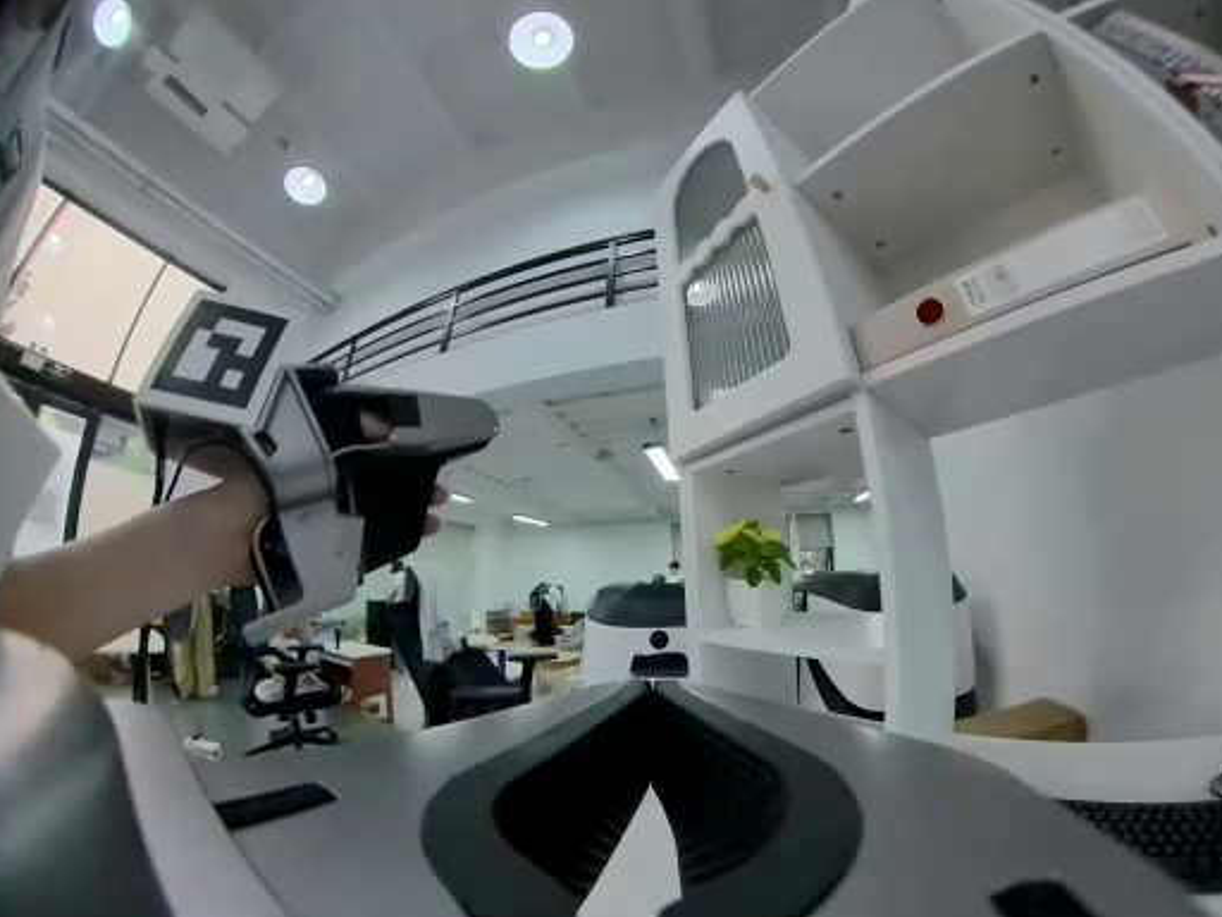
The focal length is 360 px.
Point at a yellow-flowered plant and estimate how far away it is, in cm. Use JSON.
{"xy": [750, 548], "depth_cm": 48.7}
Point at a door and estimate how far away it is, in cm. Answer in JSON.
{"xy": [738, 304], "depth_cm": 44.2}
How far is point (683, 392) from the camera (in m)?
0.53
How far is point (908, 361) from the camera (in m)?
0.27
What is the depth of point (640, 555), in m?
5.69
